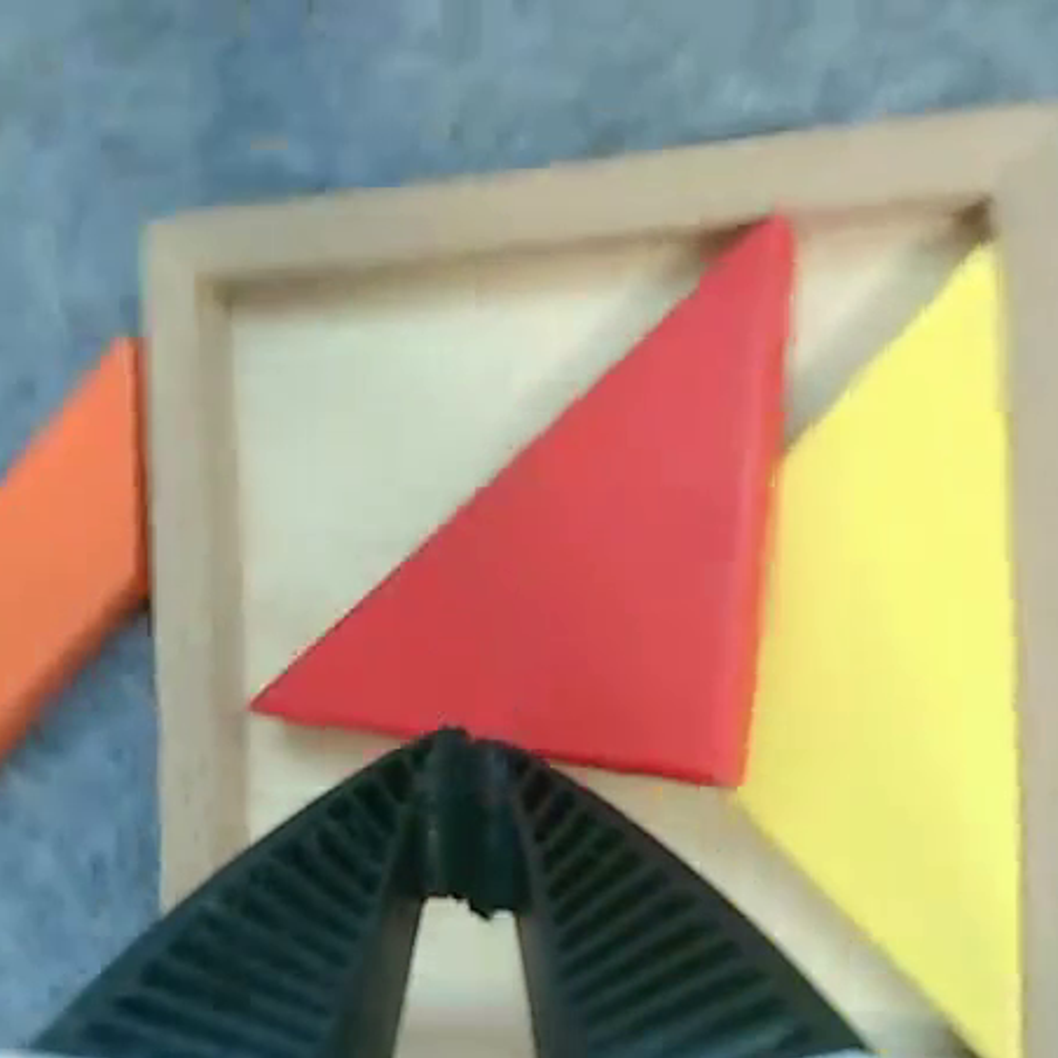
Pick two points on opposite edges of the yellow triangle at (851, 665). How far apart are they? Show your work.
Physical size ≈ 2.9 cm
Endpoints: (760, 667), (1018, 664)
Size in the image = √((1018 − 760)² + (667 − 664)²) = 258 px
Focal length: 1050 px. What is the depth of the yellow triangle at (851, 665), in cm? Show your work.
Distance from the camera = focal length × physical size / size in the image = 1050 × 2.9 / 258 = 11.8 cm
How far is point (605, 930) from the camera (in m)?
0.09
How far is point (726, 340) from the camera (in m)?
0.13
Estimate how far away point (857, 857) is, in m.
0.13
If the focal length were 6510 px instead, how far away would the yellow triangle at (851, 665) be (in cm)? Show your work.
Distance from the camera = focal length × physical size / size in the image = 6510 × 2.9 / 258 = 73.2 cm
